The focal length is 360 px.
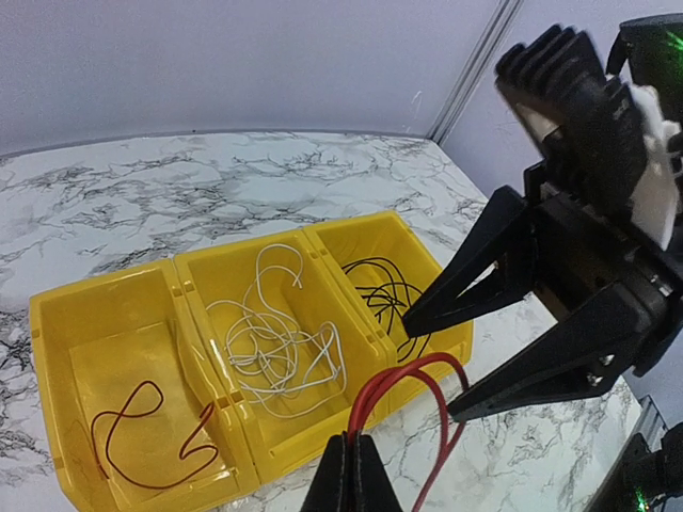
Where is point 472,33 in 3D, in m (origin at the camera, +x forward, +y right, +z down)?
(0.607, 0.255, -0.472)

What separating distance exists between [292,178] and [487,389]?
437mm

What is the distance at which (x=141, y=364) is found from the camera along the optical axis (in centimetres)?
26.4

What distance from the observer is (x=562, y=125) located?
76mm

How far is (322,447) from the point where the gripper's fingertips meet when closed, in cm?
17.3

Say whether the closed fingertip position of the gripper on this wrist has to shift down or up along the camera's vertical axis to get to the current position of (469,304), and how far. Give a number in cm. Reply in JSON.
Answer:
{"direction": "up", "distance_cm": 3.3}

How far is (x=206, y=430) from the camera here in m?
0.248

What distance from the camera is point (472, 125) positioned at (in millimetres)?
729

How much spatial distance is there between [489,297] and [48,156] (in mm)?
554

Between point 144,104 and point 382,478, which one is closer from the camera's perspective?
point 382,478

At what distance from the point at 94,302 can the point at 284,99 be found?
0.464 meters

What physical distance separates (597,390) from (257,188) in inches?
17.19

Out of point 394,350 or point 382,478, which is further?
point 394,350

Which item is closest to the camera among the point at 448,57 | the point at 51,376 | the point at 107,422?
the point at 51,376

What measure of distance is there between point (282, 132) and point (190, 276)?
396 mm

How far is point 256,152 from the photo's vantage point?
515mm

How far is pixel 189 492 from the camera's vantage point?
185 millimetres

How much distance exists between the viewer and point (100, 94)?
391 millimetres

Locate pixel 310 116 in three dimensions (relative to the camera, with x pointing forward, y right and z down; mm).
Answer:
(615, -69, -266)

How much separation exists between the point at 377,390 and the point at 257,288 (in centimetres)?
24.6

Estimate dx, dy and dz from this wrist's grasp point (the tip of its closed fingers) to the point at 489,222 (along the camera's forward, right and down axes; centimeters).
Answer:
(5.4, 6.0, -7.1)

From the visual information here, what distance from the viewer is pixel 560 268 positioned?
0.468 feet

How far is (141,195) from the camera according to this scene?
0.387 m

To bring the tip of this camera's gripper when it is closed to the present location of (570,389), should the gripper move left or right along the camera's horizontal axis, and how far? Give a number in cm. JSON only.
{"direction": "right", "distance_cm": 9.5}

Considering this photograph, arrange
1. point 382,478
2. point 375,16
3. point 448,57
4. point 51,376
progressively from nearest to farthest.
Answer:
point 382,478, point 51,376, point 375,16, point 448,57

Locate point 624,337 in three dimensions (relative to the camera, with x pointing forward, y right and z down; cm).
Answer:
(9.2, 9.0, 2.4)

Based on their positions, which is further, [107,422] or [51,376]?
[107,422]
